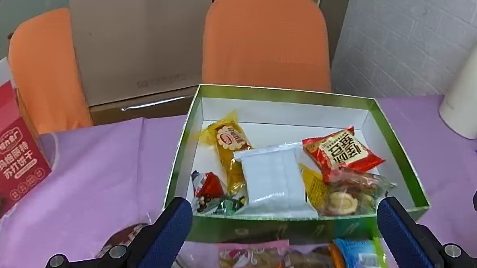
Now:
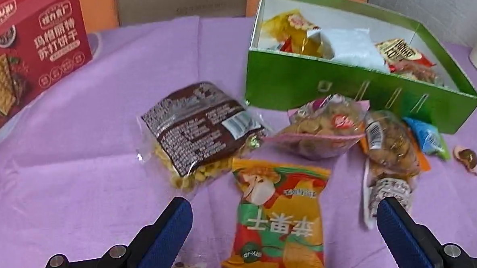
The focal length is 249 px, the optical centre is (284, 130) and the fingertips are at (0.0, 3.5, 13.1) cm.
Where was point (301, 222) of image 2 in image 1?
out of view
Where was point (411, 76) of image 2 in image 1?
[345, 195]
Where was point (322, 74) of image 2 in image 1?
[236, 225]
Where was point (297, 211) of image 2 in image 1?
out of view
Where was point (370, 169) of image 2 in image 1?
out of view
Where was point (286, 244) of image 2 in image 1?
out of view
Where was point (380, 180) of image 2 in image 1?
out of view
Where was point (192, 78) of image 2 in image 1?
[132, 208]
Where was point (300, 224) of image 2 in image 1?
out of view
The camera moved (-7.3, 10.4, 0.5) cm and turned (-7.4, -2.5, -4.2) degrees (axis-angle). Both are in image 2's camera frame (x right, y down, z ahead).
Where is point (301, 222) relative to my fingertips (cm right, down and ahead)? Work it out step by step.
Same point in image 1: out of view, so can't triangulate
Depth by eye ≈ 15.9 cm
Right of the camera ≈ 1.1 cm
Down from the camera ≈ 6.2 cm
From the fingertips = (right, down, depth) − fingertips = (1.1, 6.2, 15.9) − (0.0, 3.5, 13.1) = (1.1, 2.7, 2.8) cm
Between the fingers? no
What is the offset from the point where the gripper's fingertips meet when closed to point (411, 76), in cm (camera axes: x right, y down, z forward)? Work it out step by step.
Same point in image 1: (345, 195)
Lens distortion: too large to triangulate
Depth by eye ≈ 25.7 cm
Right of the camera ≈ 14.7 cm
Down from the camera ≈ -6.3 cm
From the fingertips = (right, down, depth) − fingertips = (14.7, -6.3, 25.7) − (0.0, 3.5, 13.1) = (14.7, -9.8, 12.6) cm
Between the fingers? no
